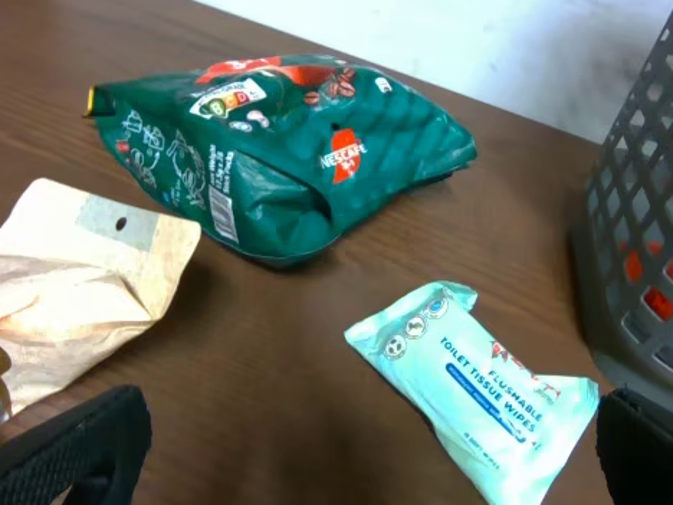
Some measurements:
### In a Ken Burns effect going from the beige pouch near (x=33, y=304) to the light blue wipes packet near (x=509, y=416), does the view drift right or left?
right

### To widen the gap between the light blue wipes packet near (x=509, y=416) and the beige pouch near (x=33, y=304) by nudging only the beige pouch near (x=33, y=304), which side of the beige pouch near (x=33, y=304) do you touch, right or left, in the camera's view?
right

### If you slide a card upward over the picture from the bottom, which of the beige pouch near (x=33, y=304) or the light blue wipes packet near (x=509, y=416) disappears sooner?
the light blue wipes packet

